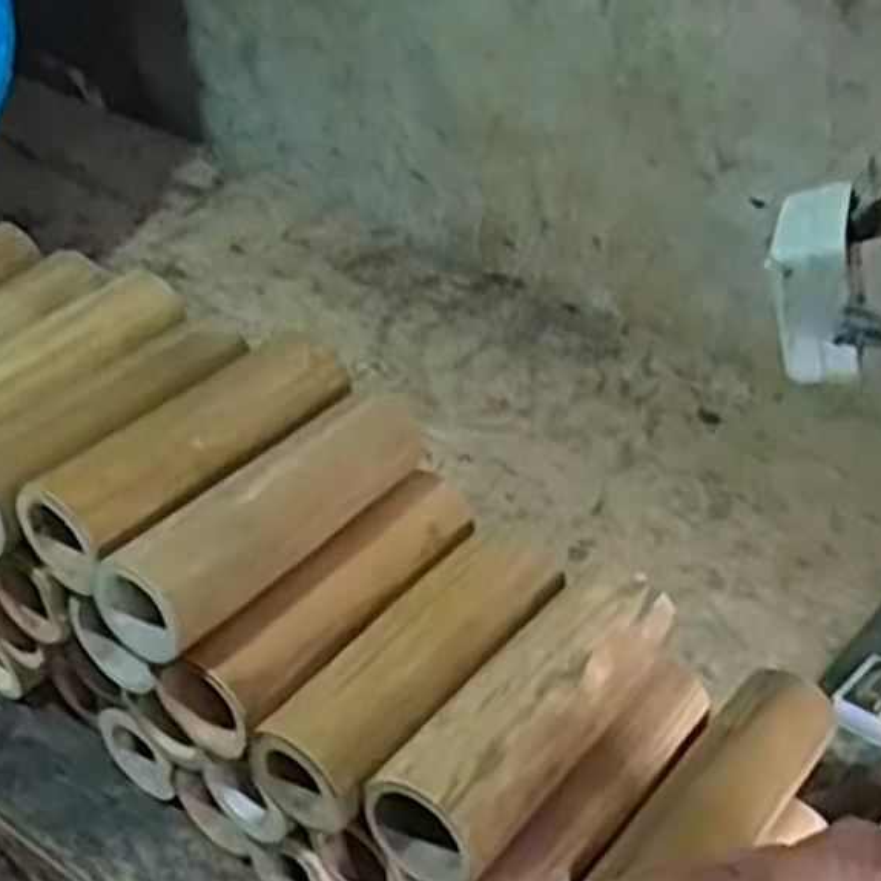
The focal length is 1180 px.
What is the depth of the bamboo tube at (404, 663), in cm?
54.4
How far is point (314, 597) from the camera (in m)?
0.538
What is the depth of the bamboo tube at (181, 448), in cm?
57.1
